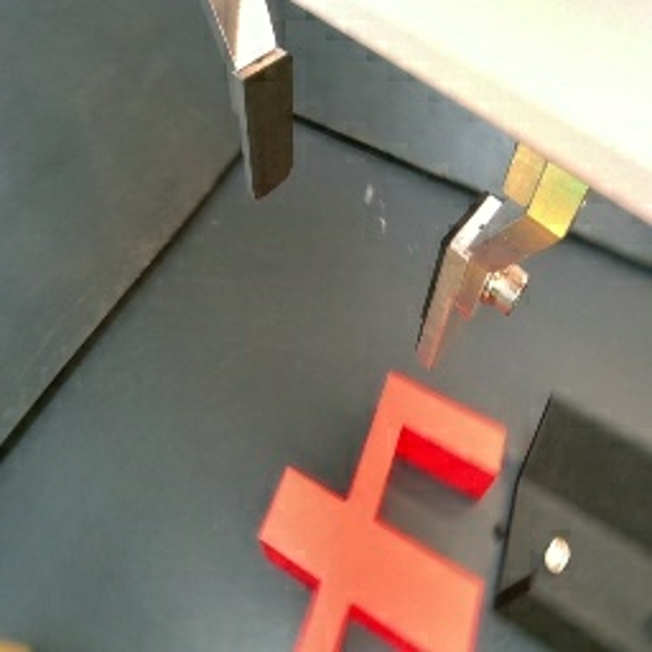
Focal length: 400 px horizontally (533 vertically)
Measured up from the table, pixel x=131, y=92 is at 2.6 inches.
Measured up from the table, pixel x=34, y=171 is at 2.7 inches.
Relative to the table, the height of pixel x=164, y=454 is 0.0 inches.
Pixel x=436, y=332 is 4.7 inches above the table.
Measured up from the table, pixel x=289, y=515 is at 1.2 inches.
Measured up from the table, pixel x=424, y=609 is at 1.2 inches.
